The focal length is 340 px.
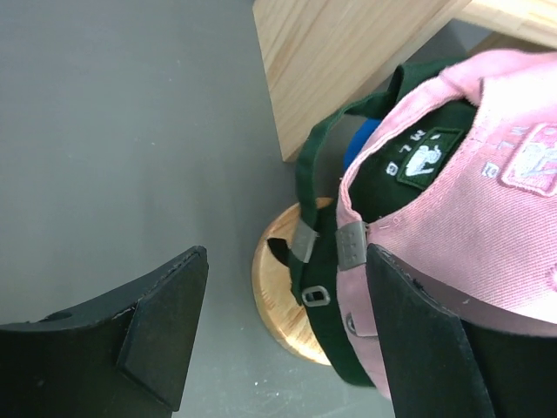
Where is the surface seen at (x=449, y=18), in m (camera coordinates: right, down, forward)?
(0.093, -0.107, 0.188)

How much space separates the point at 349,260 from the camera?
0.15 m

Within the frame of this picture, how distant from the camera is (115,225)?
0.888 feet

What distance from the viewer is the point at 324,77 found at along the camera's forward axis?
0.28m

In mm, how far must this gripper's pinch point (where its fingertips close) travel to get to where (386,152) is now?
66

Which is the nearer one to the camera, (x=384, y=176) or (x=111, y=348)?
(x=111, y=348)

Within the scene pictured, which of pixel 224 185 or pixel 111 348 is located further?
pixel 224 185

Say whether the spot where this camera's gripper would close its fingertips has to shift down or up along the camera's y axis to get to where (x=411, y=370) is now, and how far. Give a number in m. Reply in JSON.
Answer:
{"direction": "down", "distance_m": 0.026}

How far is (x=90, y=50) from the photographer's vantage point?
0.30 meters

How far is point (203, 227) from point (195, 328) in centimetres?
17.6

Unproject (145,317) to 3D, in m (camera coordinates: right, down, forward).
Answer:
(-0.035, 0.027, 0.086)

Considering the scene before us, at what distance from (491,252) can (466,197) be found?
22 millimetres

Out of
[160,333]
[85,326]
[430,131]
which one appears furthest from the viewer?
[430,131]

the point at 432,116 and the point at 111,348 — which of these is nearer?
the point at 111,348

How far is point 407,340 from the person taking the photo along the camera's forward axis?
0.10 metres

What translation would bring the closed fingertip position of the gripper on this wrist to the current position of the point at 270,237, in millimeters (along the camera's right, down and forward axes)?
(-12, 5, 154)

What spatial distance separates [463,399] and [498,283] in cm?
5.4

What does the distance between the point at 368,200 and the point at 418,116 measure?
0.04 m

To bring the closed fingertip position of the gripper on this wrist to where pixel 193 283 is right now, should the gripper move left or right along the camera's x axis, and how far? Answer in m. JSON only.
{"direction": "left", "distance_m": 0.035}

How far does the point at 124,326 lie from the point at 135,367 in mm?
13

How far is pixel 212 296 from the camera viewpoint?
286 millimetres

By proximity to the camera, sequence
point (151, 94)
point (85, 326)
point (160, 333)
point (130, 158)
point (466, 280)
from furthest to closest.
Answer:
point (151, 94)
point (130, 158)
point (466, 280)
point (160, 333)
point (85, 326)

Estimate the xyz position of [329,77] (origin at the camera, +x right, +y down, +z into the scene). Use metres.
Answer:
(0.037, -0.107, 0.274)

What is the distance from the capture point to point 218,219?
307 millimetres

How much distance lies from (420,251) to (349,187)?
0.150ft

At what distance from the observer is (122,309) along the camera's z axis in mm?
79

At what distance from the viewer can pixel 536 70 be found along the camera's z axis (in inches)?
5.49
